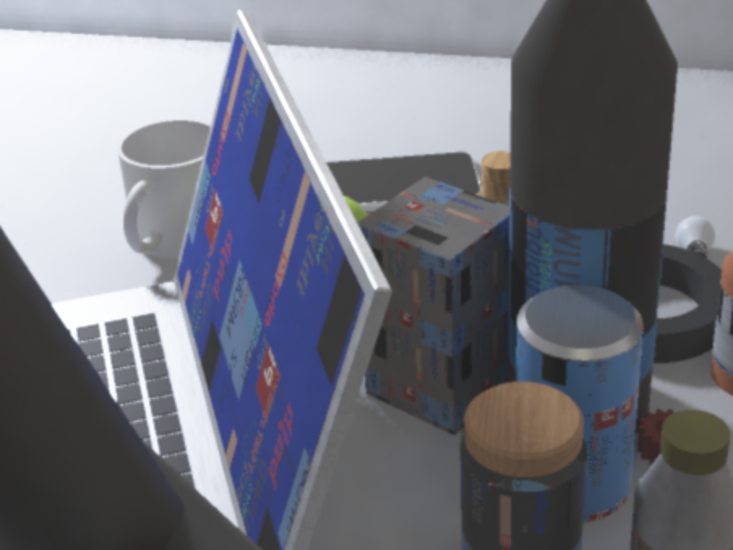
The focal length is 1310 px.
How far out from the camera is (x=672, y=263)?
2.982 ft

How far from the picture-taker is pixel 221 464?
0.773 metres

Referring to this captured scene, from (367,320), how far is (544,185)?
0.165 m

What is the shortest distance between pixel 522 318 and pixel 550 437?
0.310ft

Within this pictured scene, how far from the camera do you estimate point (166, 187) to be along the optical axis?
95.1 centimetres

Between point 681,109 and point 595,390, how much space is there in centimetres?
53.9

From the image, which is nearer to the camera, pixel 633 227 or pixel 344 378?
pixel 344 378

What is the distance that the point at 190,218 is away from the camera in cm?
91.0

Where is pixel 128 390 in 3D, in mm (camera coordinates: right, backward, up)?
(-150, -835, -73)

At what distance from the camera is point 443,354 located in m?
0.771

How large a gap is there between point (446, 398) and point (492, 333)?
0.048 meters

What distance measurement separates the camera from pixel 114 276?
0.970m

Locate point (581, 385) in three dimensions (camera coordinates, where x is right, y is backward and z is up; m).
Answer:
(0.111, -0.674, -0.057)

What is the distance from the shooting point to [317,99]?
120.0 centimetres

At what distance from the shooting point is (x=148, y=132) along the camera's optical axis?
100.2 cm
